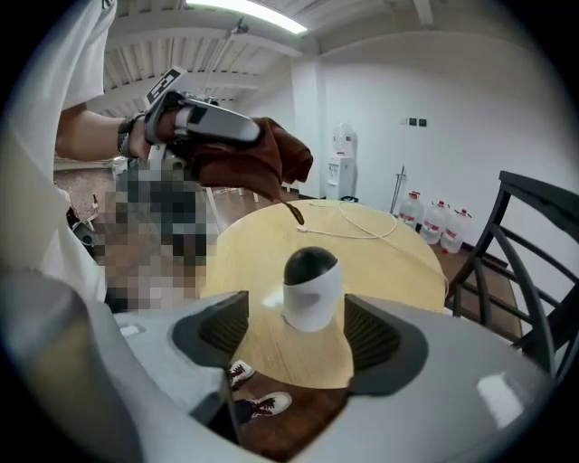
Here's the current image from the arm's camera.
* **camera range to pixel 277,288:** 8 inches.
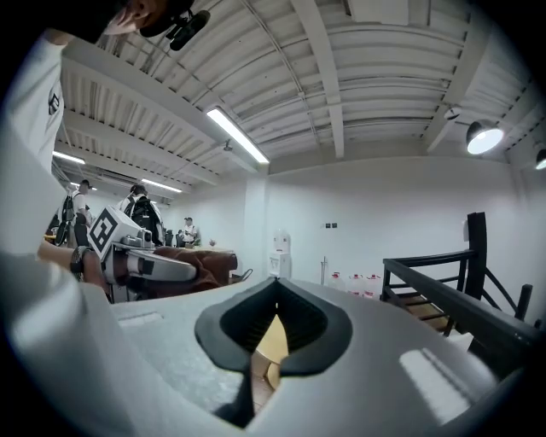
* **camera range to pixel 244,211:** 118 inches.
